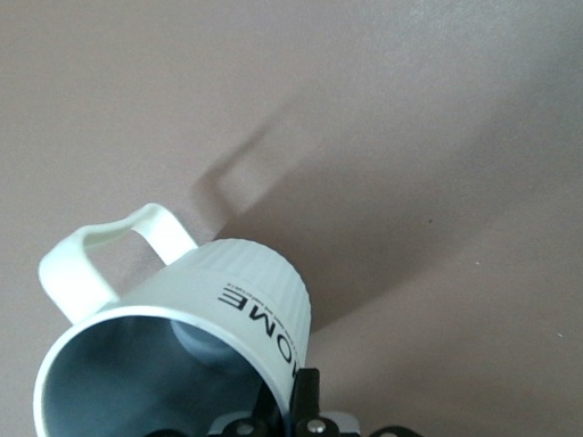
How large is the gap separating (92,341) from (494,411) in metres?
0.20

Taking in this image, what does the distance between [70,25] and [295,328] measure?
18.6 cm

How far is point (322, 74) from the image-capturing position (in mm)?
208

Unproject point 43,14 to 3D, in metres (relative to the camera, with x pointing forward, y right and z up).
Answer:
(0.227, -0.122, 0.101)

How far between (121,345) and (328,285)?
10.2 centimetres

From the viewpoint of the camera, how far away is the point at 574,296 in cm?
20.8

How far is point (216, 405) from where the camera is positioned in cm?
20.0

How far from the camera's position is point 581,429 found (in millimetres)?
220

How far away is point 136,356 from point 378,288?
0.12m

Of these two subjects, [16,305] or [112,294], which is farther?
[16,305]

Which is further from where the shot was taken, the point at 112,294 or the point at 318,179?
the point at 318,179

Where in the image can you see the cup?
[188, 324]

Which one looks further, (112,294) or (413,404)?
(413,404)

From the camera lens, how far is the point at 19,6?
229 mm

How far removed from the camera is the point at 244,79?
0.21m

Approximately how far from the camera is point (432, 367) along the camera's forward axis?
0.23 metres

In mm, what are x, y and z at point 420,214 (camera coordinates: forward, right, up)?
(215, 64, 2)

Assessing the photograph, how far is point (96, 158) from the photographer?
239 millimetres
